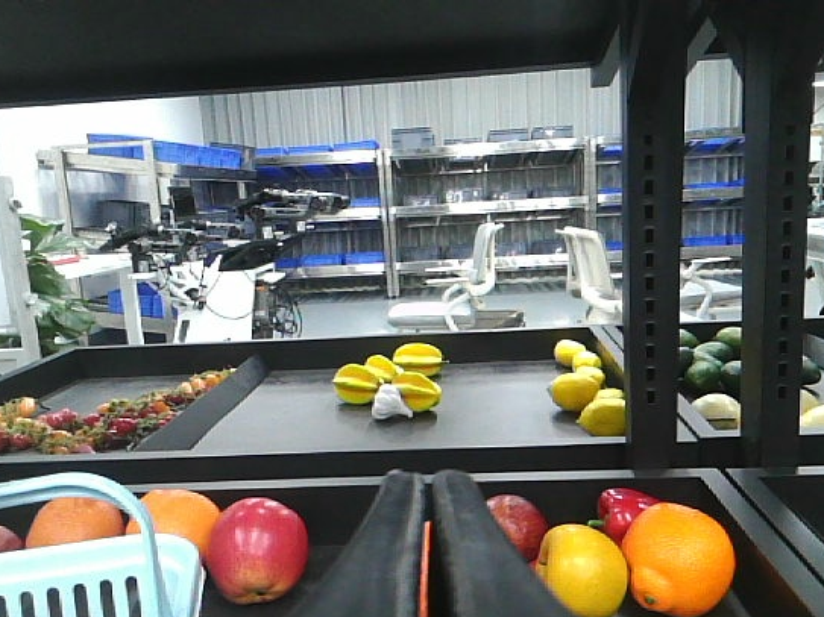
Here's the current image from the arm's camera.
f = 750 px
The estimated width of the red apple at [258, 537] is 93 mm.
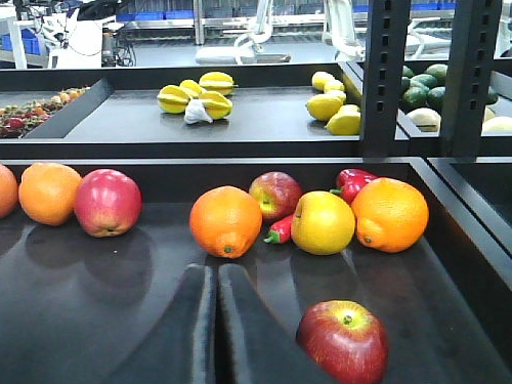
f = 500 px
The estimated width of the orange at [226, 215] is 94 mm.
